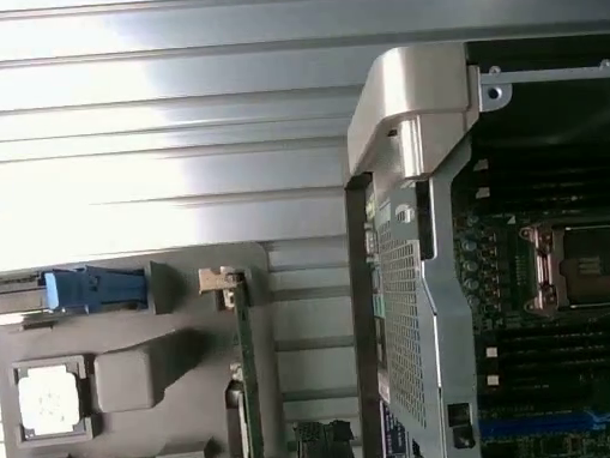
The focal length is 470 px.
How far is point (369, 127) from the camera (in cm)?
23.9
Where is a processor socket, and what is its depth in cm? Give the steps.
Pixel: (589, 259)
Edge pixels: (582, 218), (592, 309)
Apparent size = sqrt((592 - 582)^2 + (309 - 218)^2) = 92 px
Real size: about 6.9 cm
Depth = focal length * real size / apparent size = 470 * 6.9 / 92 = 35.2 cm
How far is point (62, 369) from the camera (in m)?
0.351
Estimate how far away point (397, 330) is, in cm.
27.8
